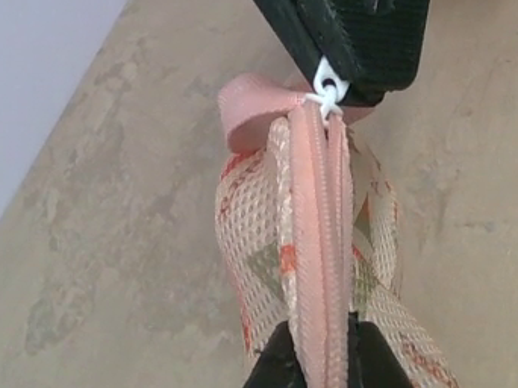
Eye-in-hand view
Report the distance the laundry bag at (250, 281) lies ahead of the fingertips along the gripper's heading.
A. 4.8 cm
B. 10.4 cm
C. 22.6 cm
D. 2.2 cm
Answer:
D. 2.2 cm
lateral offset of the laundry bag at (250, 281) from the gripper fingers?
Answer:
1.5 cm left.
